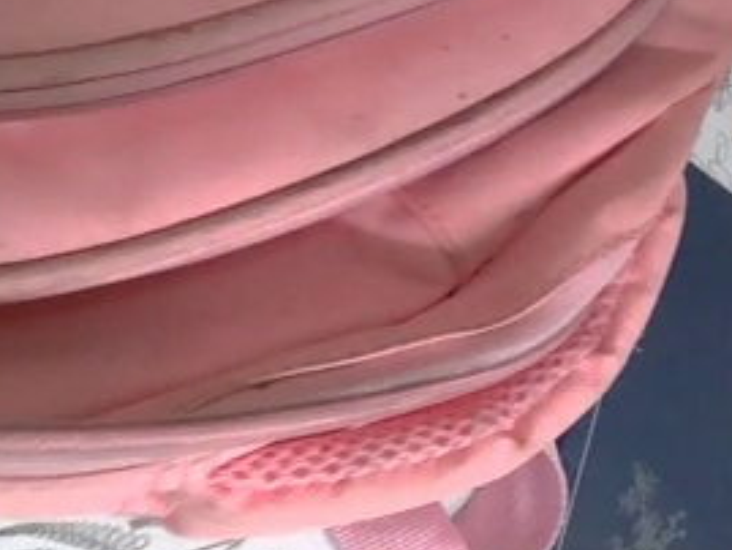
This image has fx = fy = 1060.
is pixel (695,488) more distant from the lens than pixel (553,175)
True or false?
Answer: True.
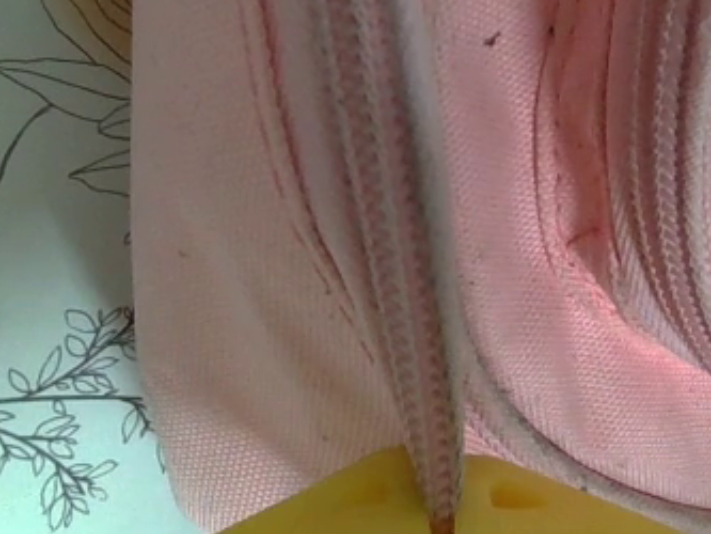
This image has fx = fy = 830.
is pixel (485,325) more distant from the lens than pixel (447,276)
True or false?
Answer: True.
